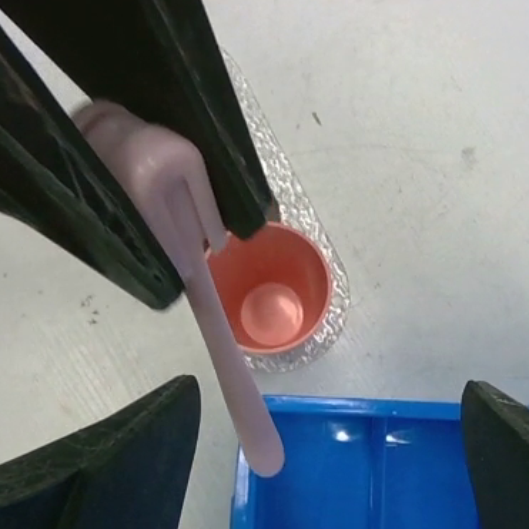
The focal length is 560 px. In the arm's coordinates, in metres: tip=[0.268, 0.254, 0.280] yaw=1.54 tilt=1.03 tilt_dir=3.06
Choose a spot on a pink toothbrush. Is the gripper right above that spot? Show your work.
Pink toothbrush: at (157, 166)
Where the gripper would land: (305, 404)
Gap right in the image ≈ -0.031 m
Gap up in the image ≈ 0.031 m
Image right, in the arm's axes = (cos(yaw), sin(yaw)) = (cos(1.54), sin(1.54)) = (0.031, 1.000)
Image up, in the arm's axes = (-sin(yaw), cos(yaw)) = (-1.000, 0.031)
Move = gap right × image right + gap up × image up = -0.031 × (0.031, 1.000) + 0.031 × (-1.000, 0.031) = (-0.032, -0.030) m
Target = tip + move = (0.268, 0.254) + (-0.032, -0.030) = (0.236, 0.224) m
Distance to move = √((-0.032)² + (-0.030)²) = 0.044 m
Lined up (within 0.02 m)? 0.044 ≥ 0.02, so no
